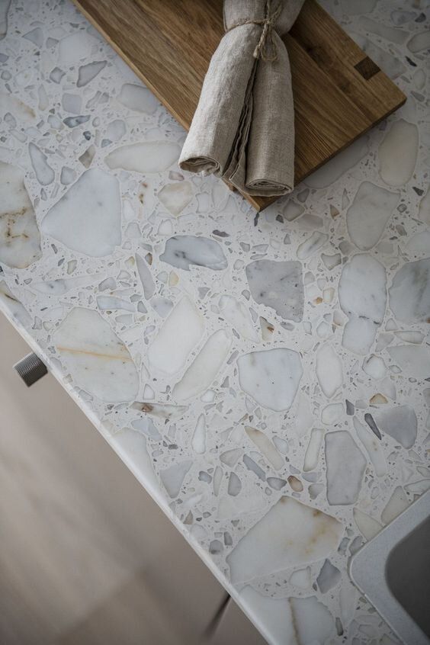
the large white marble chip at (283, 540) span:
4 inches
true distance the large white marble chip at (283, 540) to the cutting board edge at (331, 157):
16 inches
